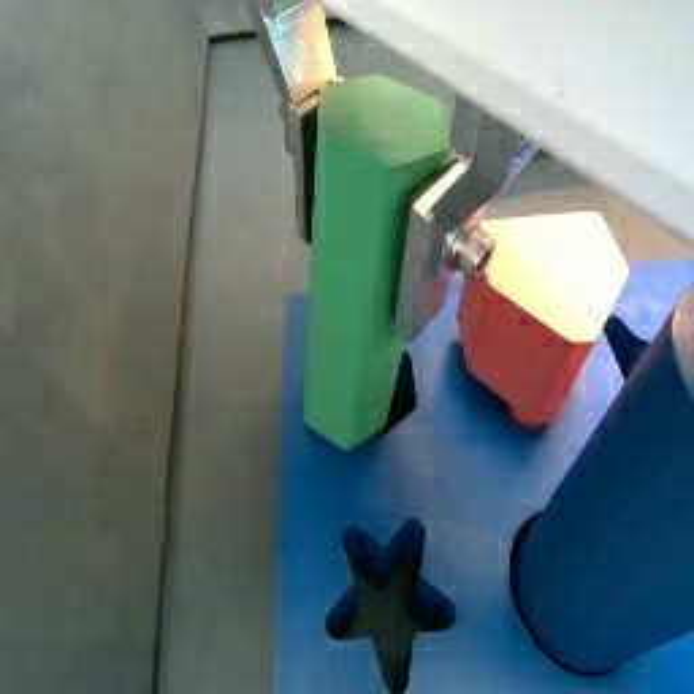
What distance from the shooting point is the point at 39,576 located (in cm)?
17.0

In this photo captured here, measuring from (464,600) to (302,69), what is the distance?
0.487 feet

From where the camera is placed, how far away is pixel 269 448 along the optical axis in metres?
0.244

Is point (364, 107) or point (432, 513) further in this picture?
point (432, 513)

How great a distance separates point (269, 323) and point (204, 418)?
64mm

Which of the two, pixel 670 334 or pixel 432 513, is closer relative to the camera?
pixel 670 334

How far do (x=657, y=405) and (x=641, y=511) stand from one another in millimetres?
19

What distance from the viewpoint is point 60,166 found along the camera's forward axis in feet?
0.843

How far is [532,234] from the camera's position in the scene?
0.167m

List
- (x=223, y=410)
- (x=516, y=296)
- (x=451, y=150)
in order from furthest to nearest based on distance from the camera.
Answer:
(x=223, y=410) → (x=516, y=296) → (x=451, y=150)

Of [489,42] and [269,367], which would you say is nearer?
[489,42]

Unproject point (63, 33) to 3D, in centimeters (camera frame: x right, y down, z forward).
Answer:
(-19.7, -17.0, 30.2)

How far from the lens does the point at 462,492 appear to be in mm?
174

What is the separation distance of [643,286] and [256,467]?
0.719 feet

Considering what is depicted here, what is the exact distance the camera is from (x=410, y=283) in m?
0.129

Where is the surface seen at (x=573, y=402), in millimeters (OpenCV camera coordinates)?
(105, 18, 189)

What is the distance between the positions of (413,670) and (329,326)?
0.096m

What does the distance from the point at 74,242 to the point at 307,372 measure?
162 mm

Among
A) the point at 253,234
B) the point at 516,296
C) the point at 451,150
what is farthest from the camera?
the point at 253,234

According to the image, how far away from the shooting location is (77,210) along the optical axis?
254 mm

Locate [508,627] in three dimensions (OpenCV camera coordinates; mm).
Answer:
(60, 74, 150)

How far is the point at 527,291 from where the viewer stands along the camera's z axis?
15.4 cm

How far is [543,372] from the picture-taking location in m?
0.156
